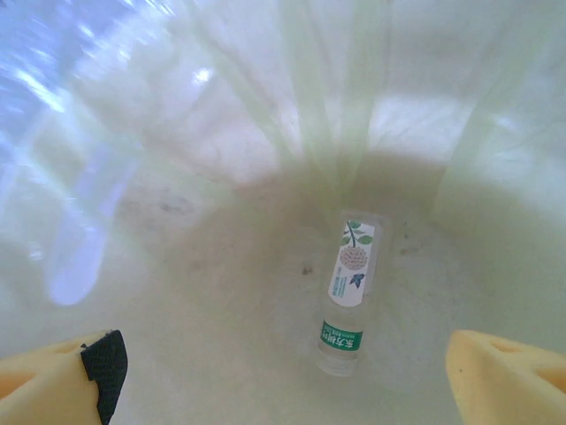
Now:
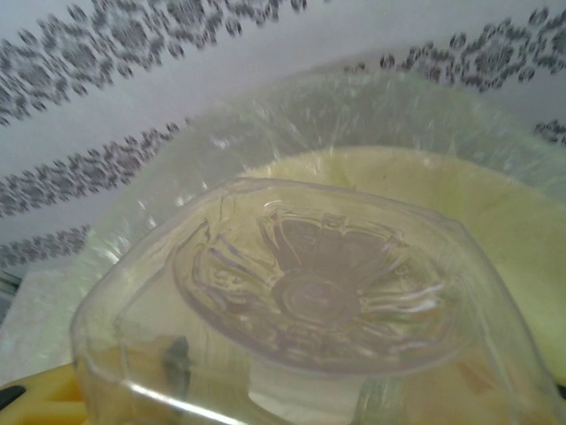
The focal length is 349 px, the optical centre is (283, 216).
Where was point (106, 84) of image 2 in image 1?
out of view
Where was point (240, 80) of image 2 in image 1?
out of view
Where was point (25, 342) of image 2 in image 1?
out of view
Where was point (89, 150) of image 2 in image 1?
out of view
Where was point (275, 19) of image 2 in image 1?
out of view
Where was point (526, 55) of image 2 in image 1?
out of view
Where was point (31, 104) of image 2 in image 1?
out of view
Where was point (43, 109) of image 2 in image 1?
out of view
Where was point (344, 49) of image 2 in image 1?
out of view
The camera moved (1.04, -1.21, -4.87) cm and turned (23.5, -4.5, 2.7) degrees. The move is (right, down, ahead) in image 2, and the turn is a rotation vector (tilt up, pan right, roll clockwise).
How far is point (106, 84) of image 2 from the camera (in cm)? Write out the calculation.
In image 1: out of view, so can't triangulate
Estimated depth ≈ 34.9 cm
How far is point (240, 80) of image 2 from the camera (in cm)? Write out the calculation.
In image 1: out of view, so can't triangulate
Estimated depth ≈ 34.0 cm
